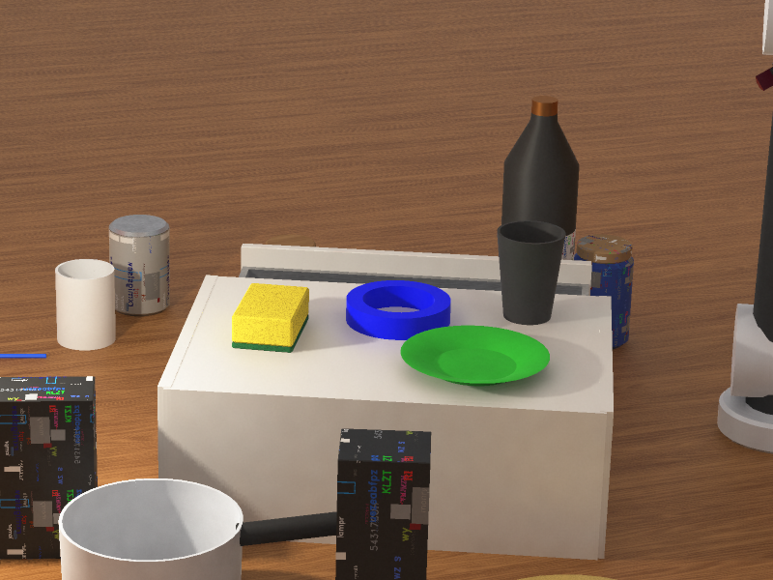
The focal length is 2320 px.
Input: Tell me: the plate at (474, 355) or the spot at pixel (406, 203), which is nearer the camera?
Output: the plate at (474, 355)
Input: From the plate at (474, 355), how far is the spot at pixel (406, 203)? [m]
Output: around 0.95 metres
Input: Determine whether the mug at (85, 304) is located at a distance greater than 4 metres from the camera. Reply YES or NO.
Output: NO
